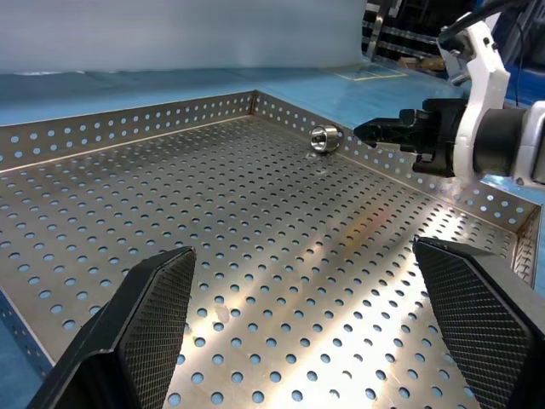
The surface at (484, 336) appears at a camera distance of 7 centimeters.
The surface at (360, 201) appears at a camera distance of 35 centimeters.
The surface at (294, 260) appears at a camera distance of 26 centimeters.
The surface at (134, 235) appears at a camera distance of 25 centimeters.
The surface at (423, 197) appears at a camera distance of 39 centimeters.
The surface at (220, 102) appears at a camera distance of 45 centimeters.
